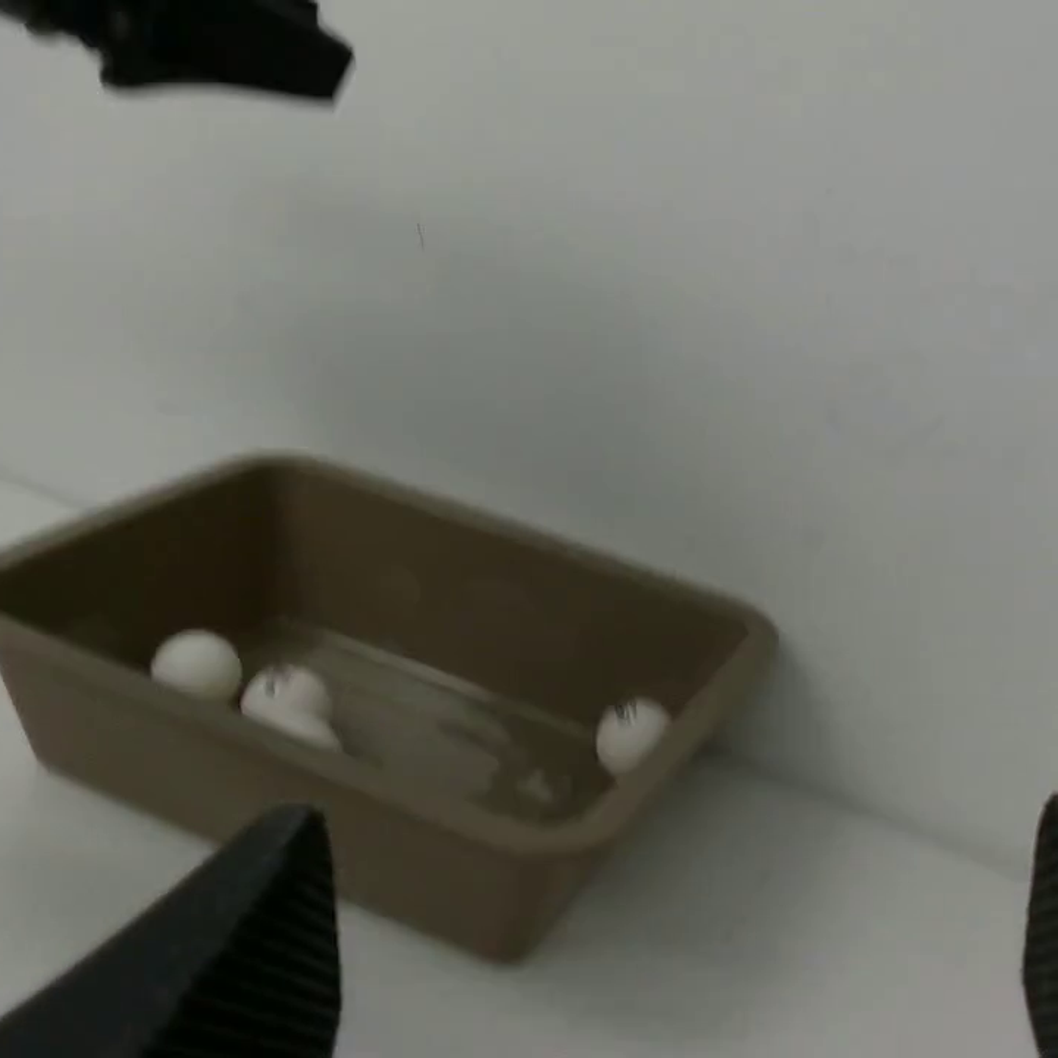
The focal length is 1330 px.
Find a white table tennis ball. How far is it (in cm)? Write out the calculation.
Position in the image: (199, 663)
Opposite edges: (160, 647), (239, 678)
Span in pixels = √((239 - 160)² + (678 - 647)²) = 85 px
True span ≈ 3.9 cm
Distance from the camera = focal length · true span / span in pixels = 1330 · 3.9 / 85 = 61.0 cm
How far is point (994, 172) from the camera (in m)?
0.533
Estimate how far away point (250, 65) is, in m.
0.412
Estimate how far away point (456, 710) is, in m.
0.666
